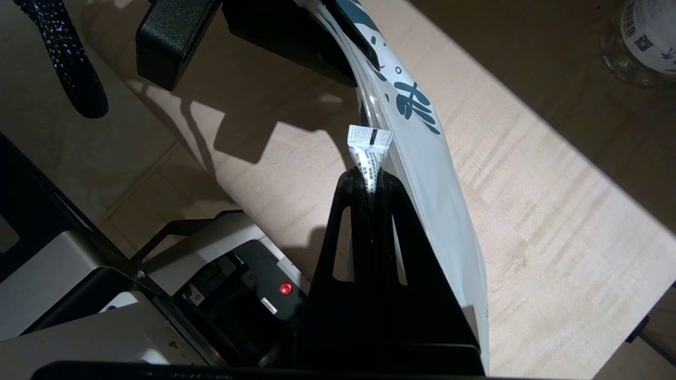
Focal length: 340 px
- estimated 3D distance, the point at <332, 154> to the small white sachet at <368, 150>: 145mm
- depth of the small white sachet at <368, 150>: 113mm
- depth reading for the point at <236, 331>: 767mm
- d_depth(the point at <550, 149>, the point at <398, 189>): 147mm
- which farther the point at <332, 154> vs the point at <37, 163>: the point at <37, 163>
